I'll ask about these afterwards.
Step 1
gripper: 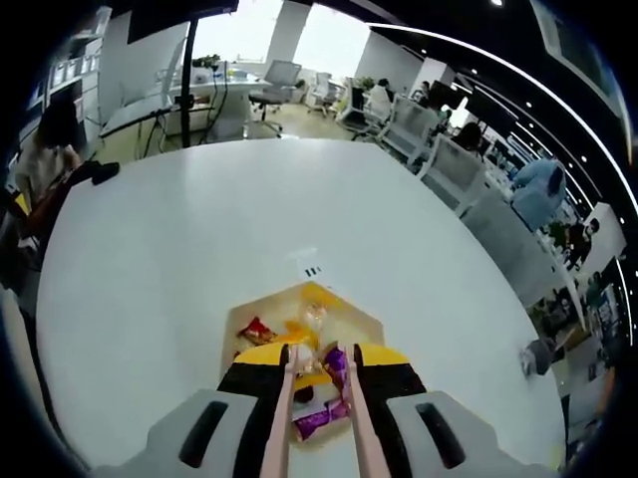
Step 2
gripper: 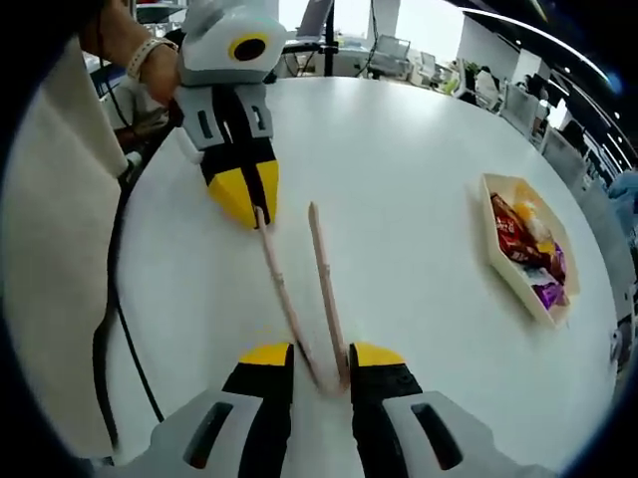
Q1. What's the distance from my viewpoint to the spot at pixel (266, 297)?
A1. The depth is 14.3 centimeters.

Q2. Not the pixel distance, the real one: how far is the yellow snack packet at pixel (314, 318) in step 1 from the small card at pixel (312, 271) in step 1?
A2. It's about 9.0 centimeters.

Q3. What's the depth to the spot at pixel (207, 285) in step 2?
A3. It's roughly 14.5 centimeters from the lens.

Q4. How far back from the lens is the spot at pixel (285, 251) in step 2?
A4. Depth: 16.3 centimeters.

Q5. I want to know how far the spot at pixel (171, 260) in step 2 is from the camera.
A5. 15.4 centimeters from the camera.

